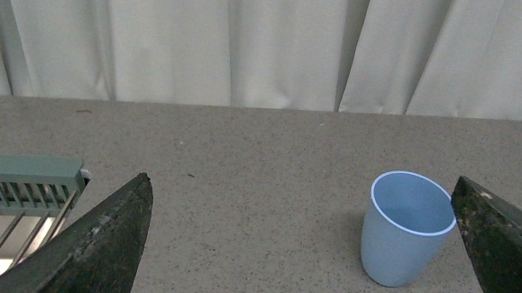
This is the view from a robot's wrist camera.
**Question:** will need to grip the blue cup, how wide is it
(Unit: m) Tell me briefly.
**Answer:** 0.077 m or so.

**Question:** Can you estimate how long the blue cup is (m)? Tell me briefly.
**Answer:** Estimated 0.120 m.

**Question:** Can you tell how far the blue cup is from the camera (m)? Tell me briefly.
**Answer:** Maybe 0.320 m.

**Question:** Estimate depth: the grey-green slatted rack. (Unit: m) Tell me briefly.
**Answer:** Approximately 0.471 m.

